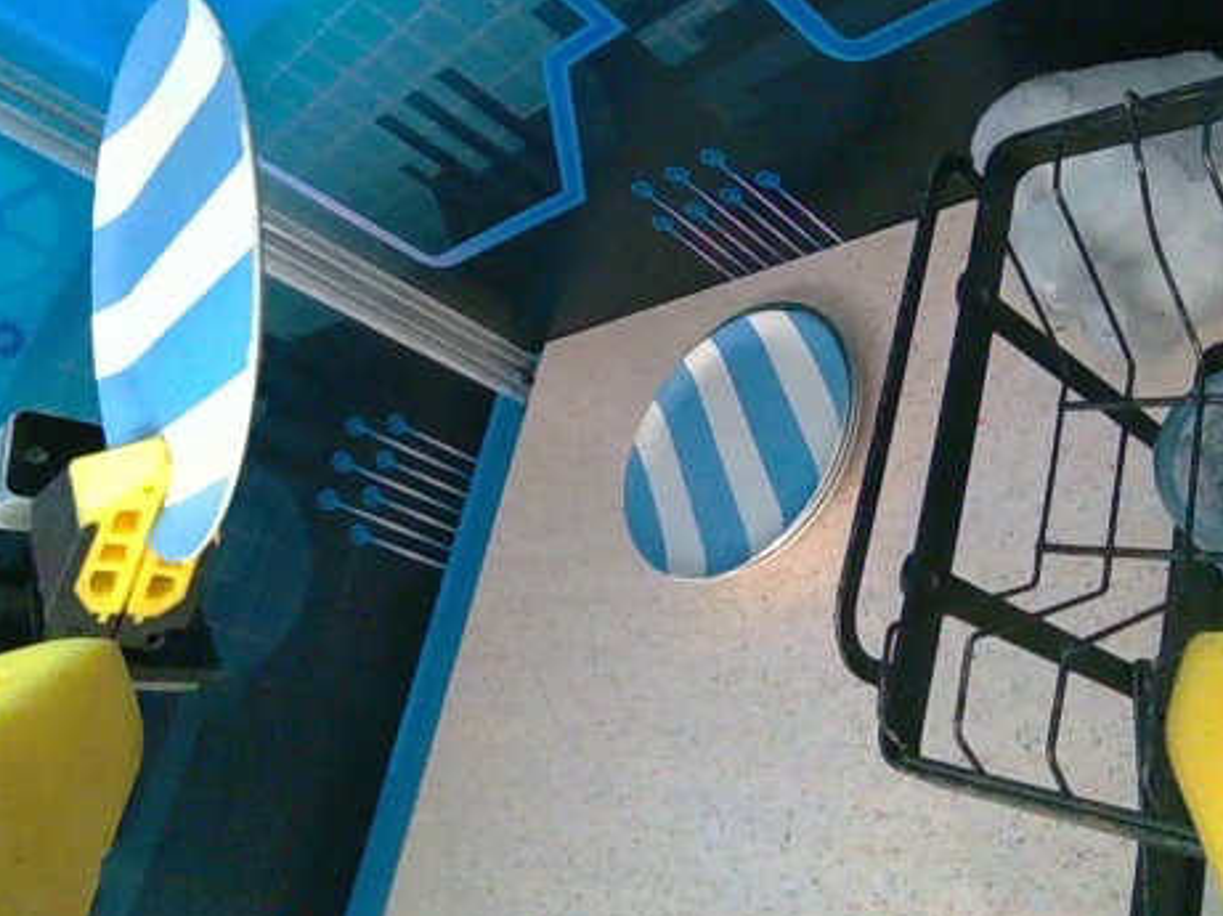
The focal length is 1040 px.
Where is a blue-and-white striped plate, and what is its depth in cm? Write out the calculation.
Pixel: (746, 434)
Edge pixels: (674, 578), (808, 310)
Span in the image = sqrt((808 - 674)^2 + (578 - 310)^2) = 300 px
Real span: about 20.5 cm
Distance from the camera = focal length * real span / span in the image = 1040 * 20.5 / 300 = 71.1 cm
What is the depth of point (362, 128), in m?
0.795
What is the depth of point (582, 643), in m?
0.784
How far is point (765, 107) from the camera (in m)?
0.672
